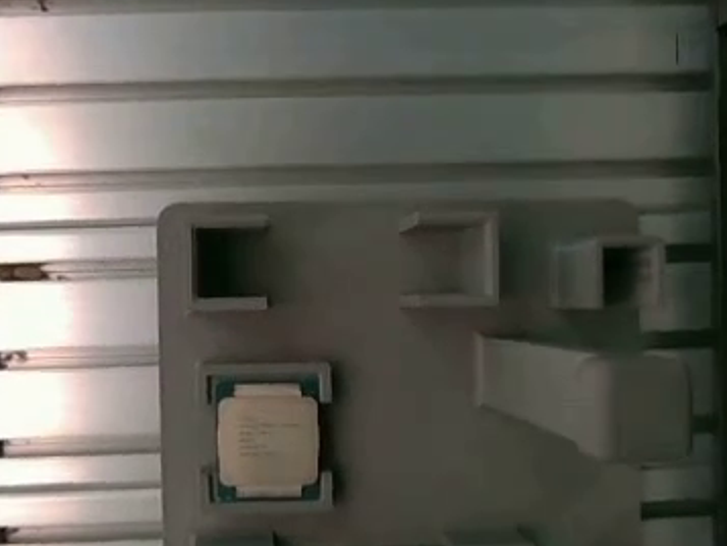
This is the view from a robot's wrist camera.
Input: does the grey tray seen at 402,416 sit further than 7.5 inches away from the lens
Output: yep
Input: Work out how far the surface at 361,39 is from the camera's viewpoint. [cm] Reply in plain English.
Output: Relative to the camera, the surface at 361,39 sits at a depth of 37.0 centimeters.
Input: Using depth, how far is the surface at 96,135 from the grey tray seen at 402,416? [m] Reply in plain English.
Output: Between the surface at 96,135 and the grey tray seen at 402,416, the distance is 0.186 meters.
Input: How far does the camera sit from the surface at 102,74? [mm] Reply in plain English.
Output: The depth of the surface at 102,74 is 352 millimeters.
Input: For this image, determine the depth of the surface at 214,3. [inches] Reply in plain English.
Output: The range from the camera to the surface at 214,3 is 14.2 inches.
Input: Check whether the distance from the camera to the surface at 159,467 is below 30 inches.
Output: yep
